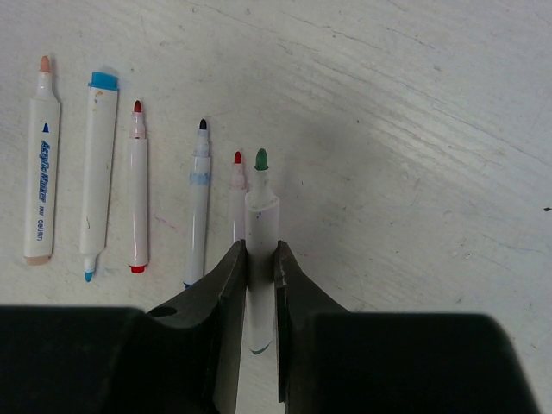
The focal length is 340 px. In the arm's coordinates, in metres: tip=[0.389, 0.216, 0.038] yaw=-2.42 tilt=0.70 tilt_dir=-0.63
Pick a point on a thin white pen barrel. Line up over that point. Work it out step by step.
Thin white pen barrel: pixel (136, 146)
Going straight down, the gripper lands at: (261, 249)
Error right in the image ≈ -0.065 m
Error up in the image ≈ 0.044 m
Image right, in the arm's axes = (cos(yaw), sin(yaw)) = (cos(-2.42), sin(-2.42)) = (-0.751, -0.661)
Image up, in the arm's axes = (-sin(yaw), cos(yaw)) = (0.661, -0.751)
Move = error right × image right + error up × image up = -0.065 × (-0.751, -0.661) + 0.044 × (0.661, -0.751) = (0.078, 0.010) m
Goal = tip + move = (0.389, 0.216) + (0.078, 0.010) = (0.467, 0.226) m
Length of the move = √(0.078² + 0.010²) = 0.079 m
Lined up before the move (within 0.02 m)? 0.079 ≥ 0.02, so no
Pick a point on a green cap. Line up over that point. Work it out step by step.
Green cap: pixel (261, 161)
Going straight down, the gripper lands at: (261, 249)
Error right in the image ≈ -0.001 m
Error up in the image ≈ 0.038 m
Image right, in the arm's axes = (cos(yaw), sin(yaw)) = (cos(-2.42), sin(-2.42)) = (-0.751, -0.661)
Image up, in the arm's axes = (-sin(yaw), cos(yaw)) = (0.661, -0.751)
Move = error right × image right + error up × image up = -0.001 × (-0.751, -0.661) + 0.038 × (0.661, -0.751) = (0.026, -0.028) m
Goal = tip + move = (0.389, 0.216) + (0.026, -0.028) = (0.415, 0.188) m
Length of the move = √(0.026² + (-0.028)²) = 0.038 m
Lined up before the move (within 0.02 m)? 0.038 ≥ 0.02, so no
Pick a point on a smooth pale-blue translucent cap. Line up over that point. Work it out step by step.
Smooth pale-blue translucent cap: pixel (102, 81)
Going straight down, the gripper lands at: (261, 249)
Error right in the image ≈ -0.078 m
Error up in the image ≈ 0.074 m
Image right, in the arm's axes = (cos(yaw), sin(yaw)) = (cos(-2.42), sin(-2.42)) = (-0.751, -0.661)
Image up, in the arm's axes = (-sin(yaw), cos(yaw)) = (0.661, -0.751)
Move = error right × image right + error up × image up = -0.078 × (-0.751, -0.661) + 0.074 × (0.661, -0.751) = (0.107, -0.004) m
Goal = tip + move = (0.389, 0.216) + (0.107, -0.004) = (0.496, 0.212) m
Length of the move = √(0.107² + (-0.004)²) = 0.107 m
Lined up before the move (within 0.02 m)? 0.107 ≥ 0.02, so no
